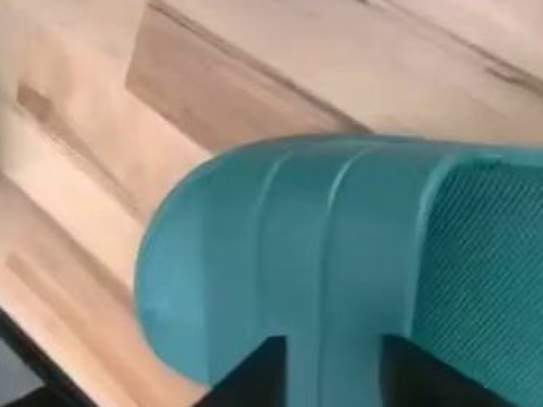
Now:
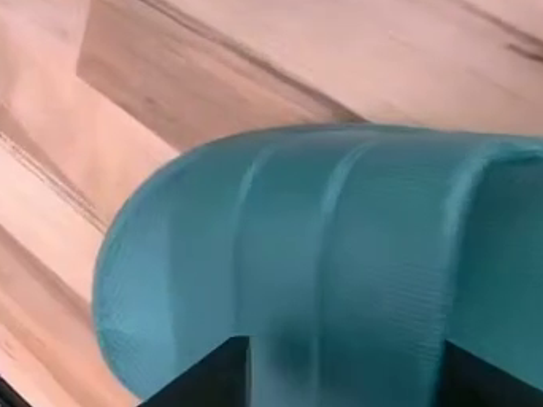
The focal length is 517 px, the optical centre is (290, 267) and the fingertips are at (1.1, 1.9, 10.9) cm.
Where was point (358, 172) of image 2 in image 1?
[352, 173]
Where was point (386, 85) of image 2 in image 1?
[388, 101]
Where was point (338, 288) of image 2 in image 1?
[336, 278]
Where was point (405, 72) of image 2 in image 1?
[403, 91]
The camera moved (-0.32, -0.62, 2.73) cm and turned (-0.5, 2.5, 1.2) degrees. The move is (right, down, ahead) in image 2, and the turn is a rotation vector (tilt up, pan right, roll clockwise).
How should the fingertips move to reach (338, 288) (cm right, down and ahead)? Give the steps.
Same point in image 1: (336, 278)
Lens distortion: small
Corrected for the turn = (336, 278) rotated by (0.5, -2.5, -1.2) degrees = (314, 273)
Parallax in x = 314 - 338 = -24 px
Pixels from centre = 314 - 290 = 24 px
Depth = (focal length * move right - pixels from centre * move ahead) / parallax = (517 * (-0.32) - 24 * 2.73) / (-24) = (-165.44 - 65.52) / (-24) = -230.96 / (-24) = 9.6 cm
Right of the camera = (x - centre x) * depth / focal length = (338 - 290) * 9.6 / 517 = 0.9 cm
Down from the camera = (y - centre y) * depth / focal length = (288 - 267) * 9.6 / 517 = 0.4 cm
From the fingertips = (right, down, depth) - fingertips = (0.9, 0.4, 9.6) - (1.1, 1.9, 10.9) = (-0.2, -1.5, -1.3) cm
Between the fingers? no
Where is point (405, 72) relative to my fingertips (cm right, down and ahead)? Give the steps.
Same point in image 1: (403, 91)
Lens distortion: small
Corrected for the turn = (403, 91) rotated by (0.5, -2.5, -1.2) degrees = (376, 85)
Parallax in x = 376 - 405 = -29 px
Pixels from centre = 376 - 290 = 86 px
Depth = (focal length * move right - pixels from centre * move ahead) / parallax = (517 * (-0.32) - 86 * 2.73) / (-29) = (-165.44 - 234.78) / (-29) = -400.22 / (-29) = 13.8 cm
Right of the camera = (x - centre x) * depth / focal length = (405 - 290) * 13.8 / 517 = 3.1 cm
Down from the camera = (y - centre y) * depth / focal length = (72 - 267) * 13.8 / 517 = -5.2 cm
From the fingertips = (right, down, depth) - fingertips = (3.1, -5.2, 13.8) - (1.1, 1.9, 10.9) = (2.0, -7.1, 2.9) cm
Between the fingers? no
